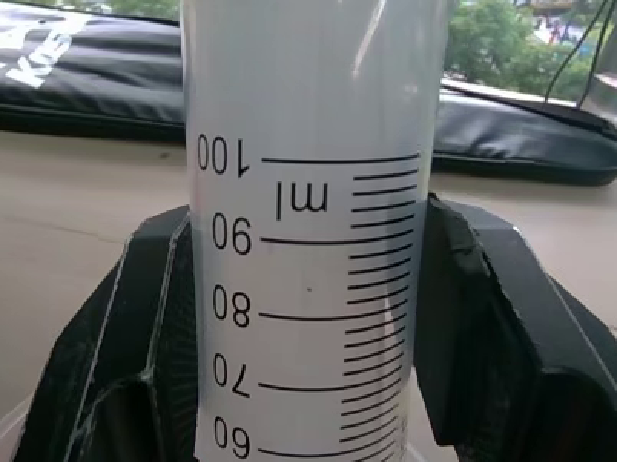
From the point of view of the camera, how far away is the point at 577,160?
0.514 m

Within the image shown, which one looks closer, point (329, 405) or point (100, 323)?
point (100, 323)

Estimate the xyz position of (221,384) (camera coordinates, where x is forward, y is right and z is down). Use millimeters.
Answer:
(89, -13, 22)

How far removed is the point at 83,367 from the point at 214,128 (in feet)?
0.113

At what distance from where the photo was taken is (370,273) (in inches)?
3.27

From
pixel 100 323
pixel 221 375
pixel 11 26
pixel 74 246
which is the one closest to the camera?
pixel 100 323

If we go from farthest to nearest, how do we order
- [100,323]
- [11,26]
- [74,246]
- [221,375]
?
[11,26]
[74,246]
[221,375]
[100,323]

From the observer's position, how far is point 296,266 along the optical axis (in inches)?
3.15

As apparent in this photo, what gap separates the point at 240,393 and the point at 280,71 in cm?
4.6

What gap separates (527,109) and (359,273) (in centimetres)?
51.3

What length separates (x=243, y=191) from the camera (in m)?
0.078

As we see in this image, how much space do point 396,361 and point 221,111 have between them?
0.146 feet

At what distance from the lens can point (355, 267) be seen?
82mm

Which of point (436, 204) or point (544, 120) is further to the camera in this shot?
point (544, 120)

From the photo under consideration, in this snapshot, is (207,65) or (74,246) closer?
(207,65)

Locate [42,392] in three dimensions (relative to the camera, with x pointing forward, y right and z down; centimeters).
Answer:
(6.0, -2.7, 1.6)

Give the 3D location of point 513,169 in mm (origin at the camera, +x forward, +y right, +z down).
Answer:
(499, 161, -49)

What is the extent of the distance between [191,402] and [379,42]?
0.053 metres

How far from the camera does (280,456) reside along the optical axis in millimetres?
92

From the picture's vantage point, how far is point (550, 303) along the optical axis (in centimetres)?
7.1

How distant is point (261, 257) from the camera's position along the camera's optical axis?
80 millimetres

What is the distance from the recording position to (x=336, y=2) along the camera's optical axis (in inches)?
2.87
